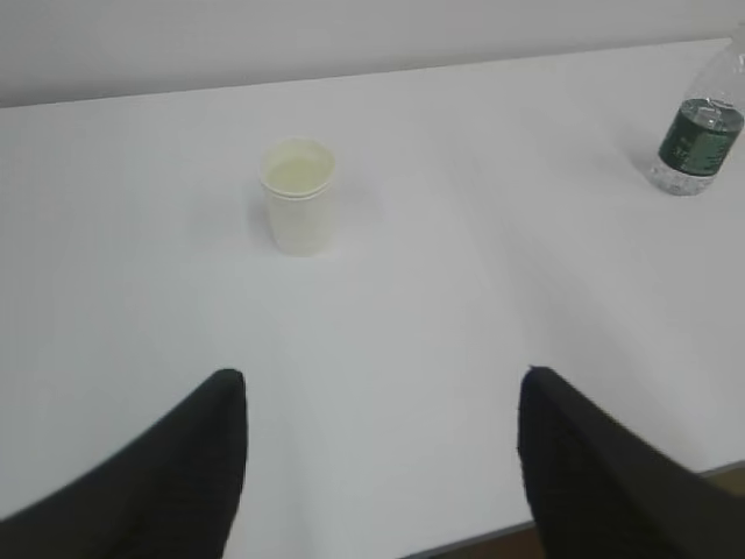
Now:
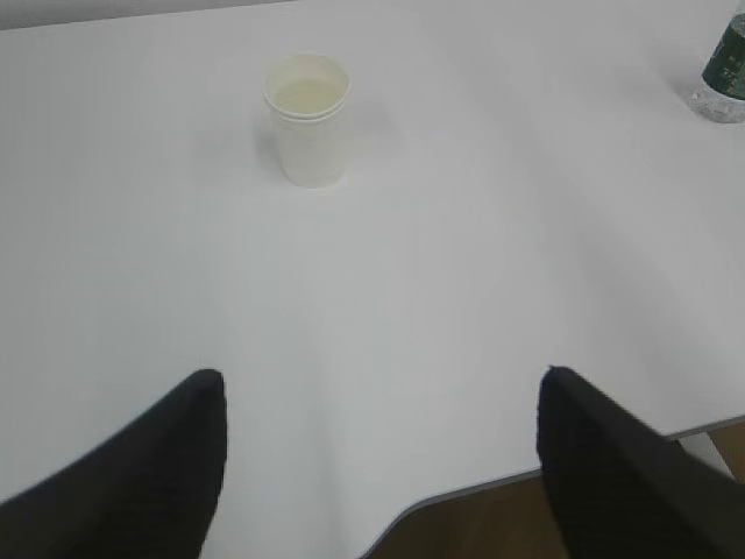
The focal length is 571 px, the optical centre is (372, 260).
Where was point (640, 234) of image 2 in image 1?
[605, 300]
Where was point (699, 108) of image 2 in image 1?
[657, 182]
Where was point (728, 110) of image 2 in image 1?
[683, 184]
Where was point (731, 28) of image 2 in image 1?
[681, 112]
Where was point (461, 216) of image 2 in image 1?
[440, 282]
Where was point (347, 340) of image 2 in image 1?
[333, 402]
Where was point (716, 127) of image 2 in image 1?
[673, 200]
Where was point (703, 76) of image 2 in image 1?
[659, 154]
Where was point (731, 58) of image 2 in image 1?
[682, 139]
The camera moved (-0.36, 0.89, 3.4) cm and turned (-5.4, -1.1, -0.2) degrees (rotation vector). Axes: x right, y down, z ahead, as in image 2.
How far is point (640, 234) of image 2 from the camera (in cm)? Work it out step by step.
Match in image 1: (605, 300)
Lens distortion: small
Corrected for the turn = (605, 300) rotated by (5.4, 1.1, 0.2) degrees = (617, 247)
Shift in x = 617 − 640 = -23 px
Pixels from centre = 617 − 372 = 245 px
Depth = (focal length × move right − pixels from centre × move ahead) / shift = (571 × (-0.36) − 245 × 3.4) / (-23) = (-205.56 − 833) / (-23) = -1038.56 / (-23) = 45.2 cm
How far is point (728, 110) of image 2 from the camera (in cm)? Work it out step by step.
Match in image 1: (683, 184)
Lens distortion: small
Corrected for the turn = (683, 184) rotated by (5.4, 1.1, 0.2) degrees = (703, 128)
Shift in x = 703 − 728 = -25 px
Pixels from centre = 703 − 372 = 331 px
Depth = (focal length × move right − pixels from centre × move ahead) / shift = (571 × (-0.36) − 331 × 3.4) / (-25) = (-205.56 − 1125.4) / (-25) = -1330.96 / (-25) = 53.2 cm
